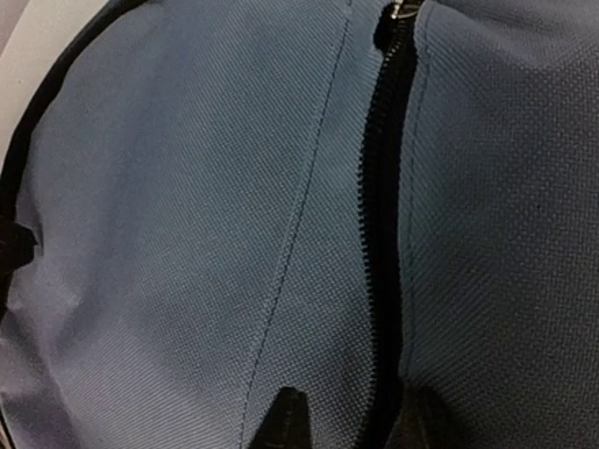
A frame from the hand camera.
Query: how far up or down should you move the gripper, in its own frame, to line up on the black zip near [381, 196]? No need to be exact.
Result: 0.03 metres up.
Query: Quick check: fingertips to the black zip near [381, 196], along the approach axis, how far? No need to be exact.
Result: Approx. 0.04 metres.
